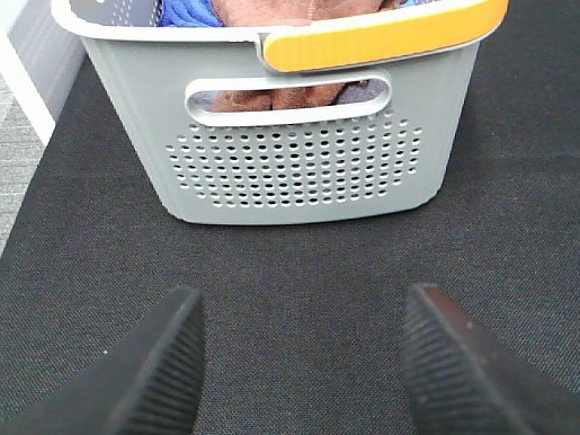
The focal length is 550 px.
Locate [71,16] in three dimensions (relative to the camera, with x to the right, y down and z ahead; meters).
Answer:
(-0.118, -0.109, 0.298)

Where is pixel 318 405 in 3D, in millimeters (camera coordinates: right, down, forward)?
(18, 117, 360)

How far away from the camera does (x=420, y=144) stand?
0.373m

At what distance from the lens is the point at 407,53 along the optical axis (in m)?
0.291

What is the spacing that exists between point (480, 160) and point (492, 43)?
0.545ft

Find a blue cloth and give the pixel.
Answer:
[181, 10]

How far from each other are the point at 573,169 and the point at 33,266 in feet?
1.435

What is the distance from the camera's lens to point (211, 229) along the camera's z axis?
0.446 metres

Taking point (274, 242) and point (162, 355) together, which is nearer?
point (162, 355)

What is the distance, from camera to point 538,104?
1.646ft

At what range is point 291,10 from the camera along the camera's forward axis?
0.449 m

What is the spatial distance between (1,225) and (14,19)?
958 millimetres

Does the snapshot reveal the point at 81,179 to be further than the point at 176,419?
Yes

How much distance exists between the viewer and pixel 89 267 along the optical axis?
434mm

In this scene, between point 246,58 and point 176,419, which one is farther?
point 246,58

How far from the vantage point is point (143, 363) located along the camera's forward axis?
0.286 ft

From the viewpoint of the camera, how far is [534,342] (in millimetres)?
372

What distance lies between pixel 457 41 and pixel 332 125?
0.297ft
